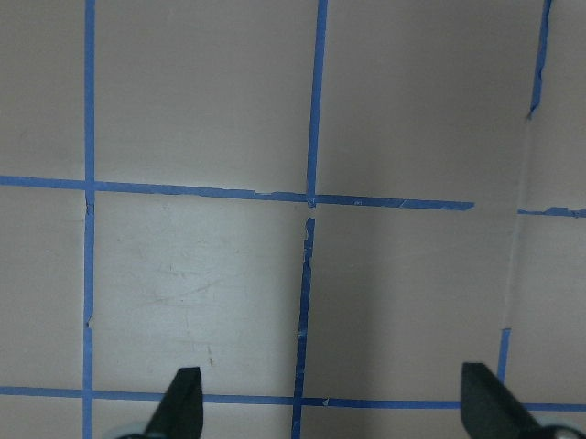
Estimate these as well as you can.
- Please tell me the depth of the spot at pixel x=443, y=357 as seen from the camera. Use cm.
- Roughly 50.9cm
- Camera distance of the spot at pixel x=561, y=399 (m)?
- Roughly 0.525m
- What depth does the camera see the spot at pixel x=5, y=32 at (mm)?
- Roughly 434mm
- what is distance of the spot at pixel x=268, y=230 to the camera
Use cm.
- Roughly 47.8cm
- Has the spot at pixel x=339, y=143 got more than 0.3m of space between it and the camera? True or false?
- True
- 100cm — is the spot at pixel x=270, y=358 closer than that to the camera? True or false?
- True
